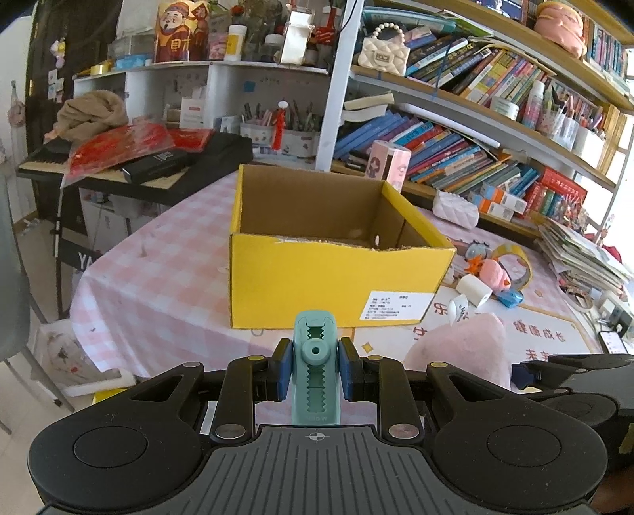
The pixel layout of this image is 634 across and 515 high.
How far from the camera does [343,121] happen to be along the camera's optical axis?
2.457 ft

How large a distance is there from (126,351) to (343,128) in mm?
776

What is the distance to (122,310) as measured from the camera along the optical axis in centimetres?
33.0

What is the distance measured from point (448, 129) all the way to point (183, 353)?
2.706 ft

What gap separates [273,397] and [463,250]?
60.4cm

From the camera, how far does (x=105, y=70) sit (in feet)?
2.417

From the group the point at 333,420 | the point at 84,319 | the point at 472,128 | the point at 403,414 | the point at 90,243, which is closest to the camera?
the point at 403,414

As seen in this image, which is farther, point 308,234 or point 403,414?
point 308,234

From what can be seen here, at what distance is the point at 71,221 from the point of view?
1419 mm

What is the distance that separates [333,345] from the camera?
0.133 m

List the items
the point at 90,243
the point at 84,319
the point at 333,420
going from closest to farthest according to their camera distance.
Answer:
1. the point at 333,420
2. the point at 84,319
3. the point at 90,243

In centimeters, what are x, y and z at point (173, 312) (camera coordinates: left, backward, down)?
(16.7, -30.9, 4.5)

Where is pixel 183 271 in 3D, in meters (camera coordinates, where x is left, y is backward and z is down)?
(0.181, -0.367, -0.004)

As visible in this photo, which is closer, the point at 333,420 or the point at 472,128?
the point at 333,420

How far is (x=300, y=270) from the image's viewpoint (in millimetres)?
279

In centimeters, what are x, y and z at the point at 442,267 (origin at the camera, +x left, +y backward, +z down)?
(-13.9, -31.4, -0.7)

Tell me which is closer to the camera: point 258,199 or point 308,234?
point 258,199

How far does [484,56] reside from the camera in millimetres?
551

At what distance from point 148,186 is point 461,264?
680 mm

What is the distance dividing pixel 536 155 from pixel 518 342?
0.800 metres

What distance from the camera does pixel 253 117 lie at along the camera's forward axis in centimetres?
90.5

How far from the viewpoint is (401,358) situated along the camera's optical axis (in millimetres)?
316

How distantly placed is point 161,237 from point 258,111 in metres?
0.676
